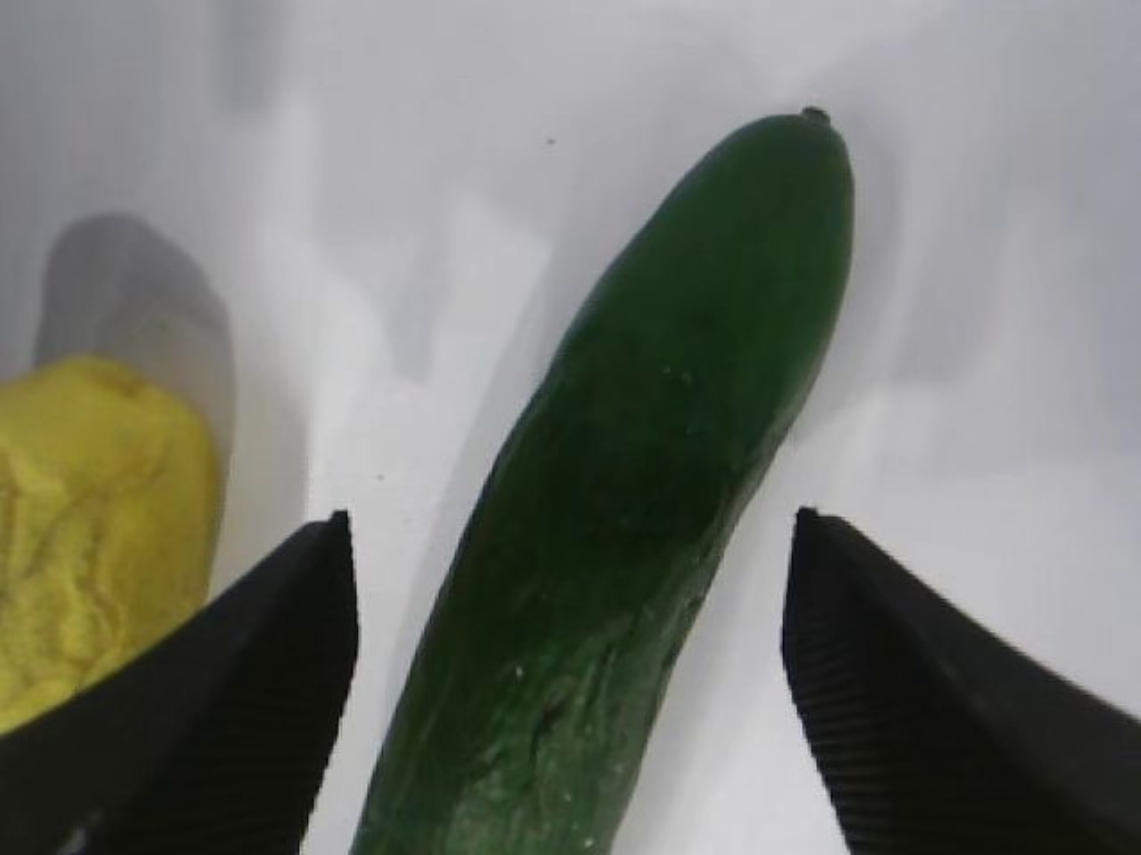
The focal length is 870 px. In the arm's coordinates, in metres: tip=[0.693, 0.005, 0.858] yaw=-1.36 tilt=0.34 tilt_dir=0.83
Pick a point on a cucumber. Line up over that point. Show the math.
Cucumber: at (624, 537)
Where the gripper would land: (566, 578)
Offset right in the picture ≈ 0.009 m
Offset up in the picture ≈ 0.006 m
Picture right, in the arm's axes = (cos(yaw), sin(yaw)) = (cos(-1.36), sin(-1.36)) = (0.209, -0.978)
Picture up, in the arm's axes = (-sin(yaw), cos(yaw)) = (0.978, 0.209)
Move = offset right * picture right + offset up * picture up = 0.009 * (0.209, -0.978) + 0.006 * (0.978, 0.209) = (0.008, -0.008) m
Target = tip + move = (0.693, 0.005) + (0.008, -0.008) = (0.701, -0.003) m
Distance to move = sqrt(0.008^2 + (-0.008)^2) = 0.011 m
Lined up to begin with (within 0.02 m)? 0.011 < 0.02, so yes
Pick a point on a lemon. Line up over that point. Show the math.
Lemon: at (90, 517)
Where the gripper would land: (566, 578)
Offset right in the picture ≈ -0.075 m
Offset up in the picture ≈ 0.005 m
Picture right, in the arm's axes = (cos(yaw), sin(yaw)) = (cos(-1.36), sin(-1.36)) = (0.209, -0.978)
Picture up, in the arm's axes = (-sin(yaw), cos(yaw)) = (0.978, 0.209)
Move = offset right * picture right + offset up * picture up = -0.075 * (0.209, -0.978) + 0.005 * (0.978, 0.209) = (-0.011, 0.074) m
Target = tip + move = (0.693, 0.005) + (-0.011, 0.074) = (0.682, 0.079) m
Distance to move = sqrt((-0.011)^2 + 0.074^2) = 0.075 m
Lined up to begin with (within 0.02 m)? 0.075 >= 0.02, so no
